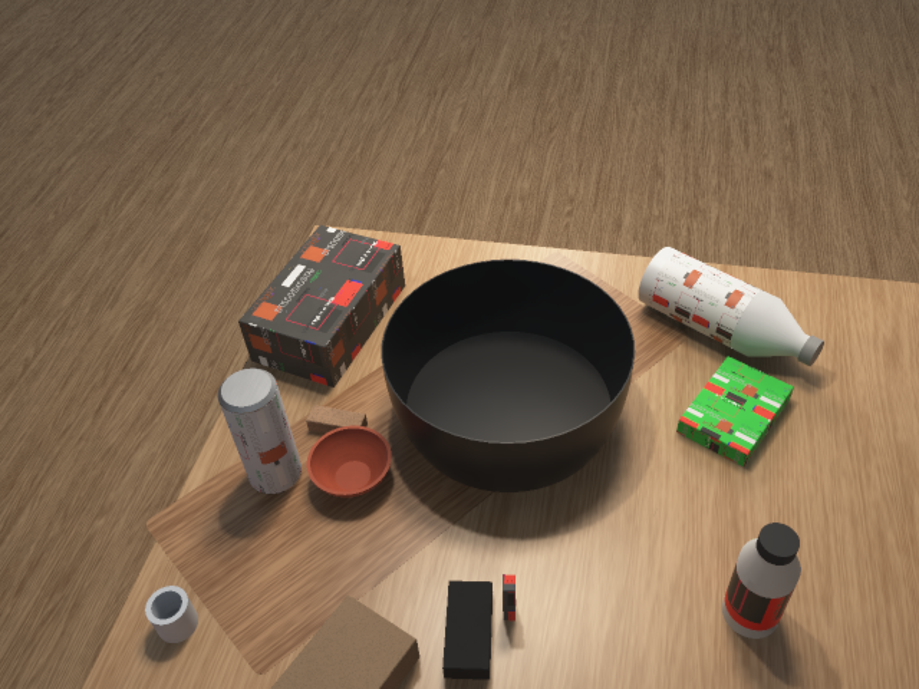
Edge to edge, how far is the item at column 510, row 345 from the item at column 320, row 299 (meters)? 0.06 metres
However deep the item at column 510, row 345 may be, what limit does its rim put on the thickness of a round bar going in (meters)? 0.24 metres
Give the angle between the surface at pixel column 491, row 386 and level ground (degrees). 0 degrees
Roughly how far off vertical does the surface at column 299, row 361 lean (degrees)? 0 degrees
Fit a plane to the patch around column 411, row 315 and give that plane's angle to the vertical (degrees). 3 degrees
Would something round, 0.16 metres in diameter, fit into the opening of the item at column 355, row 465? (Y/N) N
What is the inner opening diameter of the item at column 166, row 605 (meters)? 0.03 metres
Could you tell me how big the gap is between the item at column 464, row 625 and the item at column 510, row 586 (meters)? 0.01 metres
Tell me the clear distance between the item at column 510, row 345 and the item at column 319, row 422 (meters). 0.03 metres
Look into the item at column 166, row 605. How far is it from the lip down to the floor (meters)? 0.03 metres
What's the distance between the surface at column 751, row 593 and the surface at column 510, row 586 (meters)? 0.19 metres
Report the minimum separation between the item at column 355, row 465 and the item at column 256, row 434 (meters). 0.01 metres
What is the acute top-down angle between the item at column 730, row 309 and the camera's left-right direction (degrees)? 42 degrees
